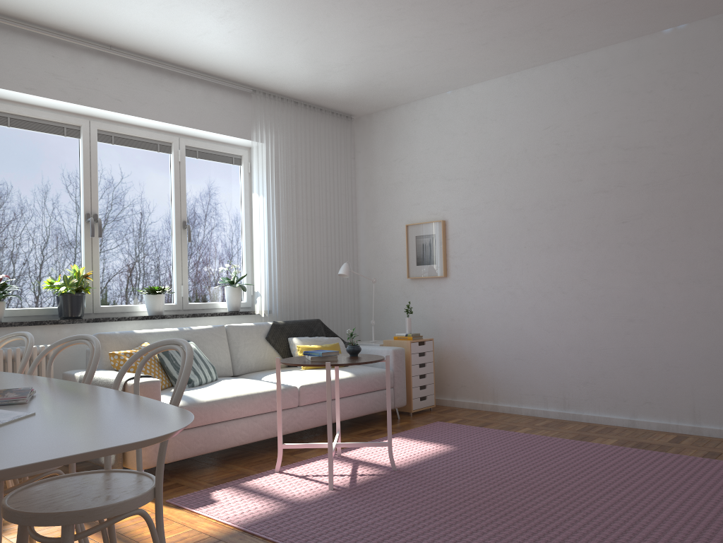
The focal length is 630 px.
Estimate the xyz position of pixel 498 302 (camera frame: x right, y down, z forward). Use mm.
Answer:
(1196, 172, 5454)

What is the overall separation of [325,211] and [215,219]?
1.09 meters

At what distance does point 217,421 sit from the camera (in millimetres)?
3863

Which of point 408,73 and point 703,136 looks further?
point 408,73

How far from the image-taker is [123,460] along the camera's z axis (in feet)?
11.7

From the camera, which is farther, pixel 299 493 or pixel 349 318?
pixel 349 318

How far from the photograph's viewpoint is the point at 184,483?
11.7ft

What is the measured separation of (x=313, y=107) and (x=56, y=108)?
7.77ft

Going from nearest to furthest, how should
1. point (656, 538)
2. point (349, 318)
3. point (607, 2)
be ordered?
point (656, 538) < point (607, 2) < point (349, 318)

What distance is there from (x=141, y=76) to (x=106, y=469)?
367cm

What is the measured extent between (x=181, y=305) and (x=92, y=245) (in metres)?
0.88

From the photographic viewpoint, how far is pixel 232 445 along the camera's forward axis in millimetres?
3937

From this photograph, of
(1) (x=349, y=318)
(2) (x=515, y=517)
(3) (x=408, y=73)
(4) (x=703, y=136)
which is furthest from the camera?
(1) (x=349, y=318)

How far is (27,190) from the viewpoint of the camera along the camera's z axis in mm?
4400

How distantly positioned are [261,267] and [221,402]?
183cm

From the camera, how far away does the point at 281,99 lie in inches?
226

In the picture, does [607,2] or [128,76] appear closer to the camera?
[607,2]

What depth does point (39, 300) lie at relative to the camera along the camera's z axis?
14.5 ft

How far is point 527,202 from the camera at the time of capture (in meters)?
5.27

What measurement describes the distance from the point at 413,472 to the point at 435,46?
3.09 metres

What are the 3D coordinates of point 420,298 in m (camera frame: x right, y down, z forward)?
(0.57, 0.16, 6.02)

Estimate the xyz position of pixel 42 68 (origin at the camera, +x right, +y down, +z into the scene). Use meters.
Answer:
(-2.17, -1.45, 4.26)

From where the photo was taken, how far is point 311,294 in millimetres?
5945
